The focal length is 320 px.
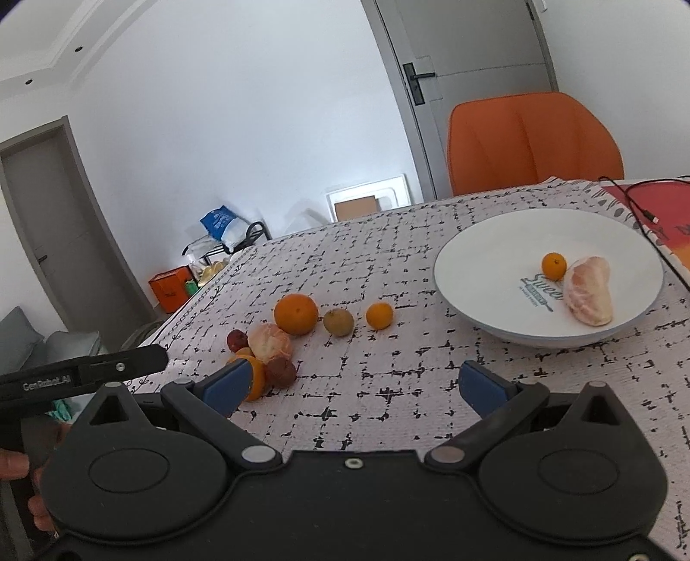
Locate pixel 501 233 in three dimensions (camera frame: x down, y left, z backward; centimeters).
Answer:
(-5.4, -15.5, -31.2)

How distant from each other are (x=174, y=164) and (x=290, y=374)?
226.4 centimetres

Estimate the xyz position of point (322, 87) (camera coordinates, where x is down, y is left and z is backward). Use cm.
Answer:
(-107.1, 17.6, -151.5)

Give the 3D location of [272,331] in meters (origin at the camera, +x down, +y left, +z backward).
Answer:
(0.045, 0.080, -0.305)

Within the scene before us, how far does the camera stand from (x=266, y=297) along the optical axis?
41.2cm

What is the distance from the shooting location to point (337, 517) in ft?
0.135

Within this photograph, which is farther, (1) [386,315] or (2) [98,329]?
(2) [98,329]

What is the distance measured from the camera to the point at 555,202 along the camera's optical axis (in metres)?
0.384

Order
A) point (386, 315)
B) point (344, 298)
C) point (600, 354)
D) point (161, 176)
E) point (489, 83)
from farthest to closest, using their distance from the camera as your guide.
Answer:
point (161, 176) > point (489, 83) > point (344, 298) > point (386, 315) > point (600, 354)

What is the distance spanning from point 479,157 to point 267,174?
1500mm

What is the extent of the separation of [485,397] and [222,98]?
211.1 cm

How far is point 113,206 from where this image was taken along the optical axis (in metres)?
2.207

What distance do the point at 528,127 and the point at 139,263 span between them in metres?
3.022

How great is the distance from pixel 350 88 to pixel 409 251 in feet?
4.892

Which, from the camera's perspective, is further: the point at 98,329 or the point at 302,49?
the point at 98,329

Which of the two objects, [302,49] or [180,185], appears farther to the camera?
[180,185]

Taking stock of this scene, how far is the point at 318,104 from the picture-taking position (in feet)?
5.157

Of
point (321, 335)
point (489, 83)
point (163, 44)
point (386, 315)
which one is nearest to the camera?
point (386, 315)

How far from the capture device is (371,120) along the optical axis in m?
1.572

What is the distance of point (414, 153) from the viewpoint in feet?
5.301

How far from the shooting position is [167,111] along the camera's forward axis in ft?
5.579

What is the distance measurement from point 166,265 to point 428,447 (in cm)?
281.0

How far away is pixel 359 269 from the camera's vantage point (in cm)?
39.4
